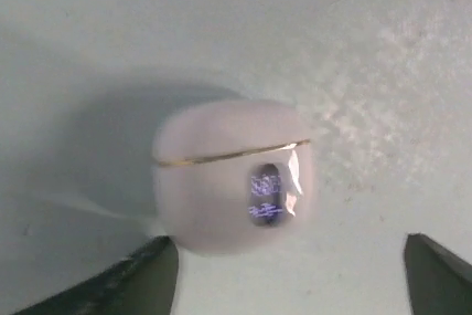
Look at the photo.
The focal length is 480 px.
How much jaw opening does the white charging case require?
about 46 mm
